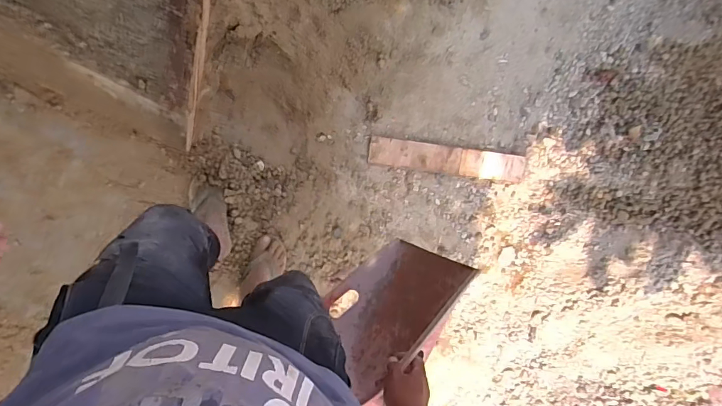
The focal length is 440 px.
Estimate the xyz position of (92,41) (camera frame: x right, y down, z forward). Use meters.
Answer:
(-0.641, -0.385, 1.044)

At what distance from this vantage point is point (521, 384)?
1465mm

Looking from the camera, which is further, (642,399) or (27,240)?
(642,399)

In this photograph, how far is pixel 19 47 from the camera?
1164 mm

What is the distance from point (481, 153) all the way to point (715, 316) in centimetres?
87.1

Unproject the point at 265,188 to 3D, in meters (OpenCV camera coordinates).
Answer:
(-0.288, -0.044, 1.319)

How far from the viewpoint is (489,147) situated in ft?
4.769

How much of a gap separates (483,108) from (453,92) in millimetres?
115

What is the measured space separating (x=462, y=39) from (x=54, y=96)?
124.1 centimetres

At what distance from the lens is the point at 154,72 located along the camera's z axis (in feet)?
3.519

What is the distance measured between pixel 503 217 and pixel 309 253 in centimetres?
64.9

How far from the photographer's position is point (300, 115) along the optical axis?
4.371 ft

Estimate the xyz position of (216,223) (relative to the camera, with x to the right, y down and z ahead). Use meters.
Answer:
(-0.408, 0.059, 1.236)

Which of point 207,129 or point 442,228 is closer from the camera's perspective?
point 207,129

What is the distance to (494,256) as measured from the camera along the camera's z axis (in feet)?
4.780

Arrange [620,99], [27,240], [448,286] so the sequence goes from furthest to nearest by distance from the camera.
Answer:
[620,99] > [27,240] > [448,286]

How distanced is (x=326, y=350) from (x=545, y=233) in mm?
1091

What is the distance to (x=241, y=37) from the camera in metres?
1.177

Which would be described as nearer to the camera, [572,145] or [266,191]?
[266,191]

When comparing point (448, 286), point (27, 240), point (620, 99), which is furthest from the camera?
point (620, 99)

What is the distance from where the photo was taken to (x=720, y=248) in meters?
1.293

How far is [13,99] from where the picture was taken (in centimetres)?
119.2

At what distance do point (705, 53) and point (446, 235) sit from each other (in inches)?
40.19
